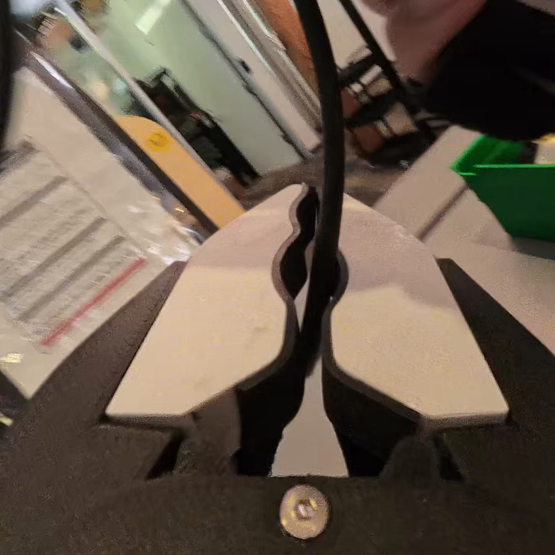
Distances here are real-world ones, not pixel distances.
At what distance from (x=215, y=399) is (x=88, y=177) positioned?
1.424ft

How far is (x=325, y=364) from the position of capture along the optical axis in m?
0.075

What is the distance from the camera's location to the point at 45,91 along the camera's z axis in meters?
0.435

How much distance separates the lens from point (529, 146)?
1.114 ft

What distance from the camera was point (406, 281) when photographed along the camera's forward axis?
8.8 cm

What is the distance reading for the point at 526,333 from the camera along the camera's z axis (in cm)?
7.6

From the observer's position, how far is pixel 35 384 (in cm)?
43.0

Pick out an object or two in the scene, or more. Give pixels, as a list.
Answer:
- black cable [329,108]

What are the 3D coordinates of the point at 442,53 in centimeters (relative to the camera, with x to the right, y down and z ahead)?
(3.0, -4.1, 6.8)

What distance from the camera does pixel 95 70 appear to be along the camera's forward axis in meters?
3.918

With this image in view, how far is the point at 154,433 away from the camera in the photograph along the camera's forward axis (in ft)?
0.221

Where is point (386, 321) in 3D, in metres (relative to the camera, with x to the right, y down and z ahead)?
(0.021, 0.008, 0.080)
